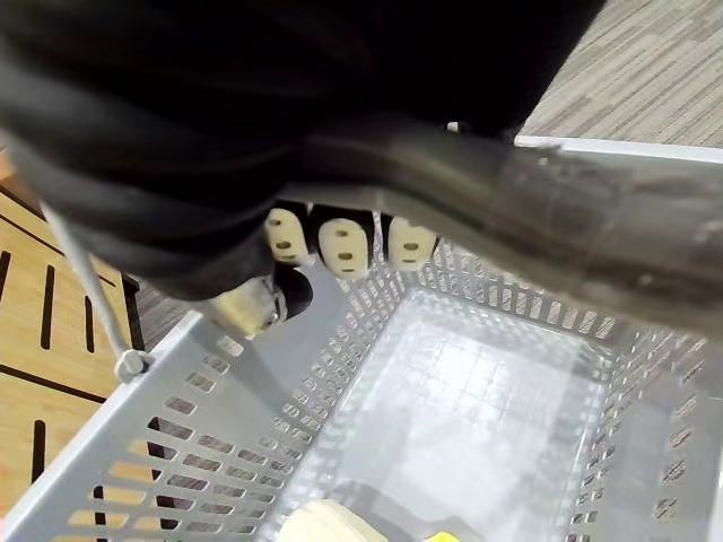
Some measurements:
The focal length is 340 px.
Query: Could you estimate how far the point at <68, 513> is from the camera in meters?
Result: 0.148m
Query: Which is closer: the point at <278, 149>, the point at <586, 470>?
Result: the point at <278, 149>
Query: Estimate how far from the lens the point at <390, 385> is. (Unit: meters)
Result: 0.344m
Query: The point at <588, 501> closer than the point at <381, 494>? Answer yes or no.
Result: yes
Query: Estimate how far the point at <588, 501> lies from the point at <381, 494> in the physical scene. (Unit: meters)
Result: 0.155m
Query: What distance is the point at <142, 424> from the camera at in meters?
Result: 0.172m
Query: how far is it the point at <390, 385> to the point at <278, 149>
(Unit: meters)
Result: 0.314m
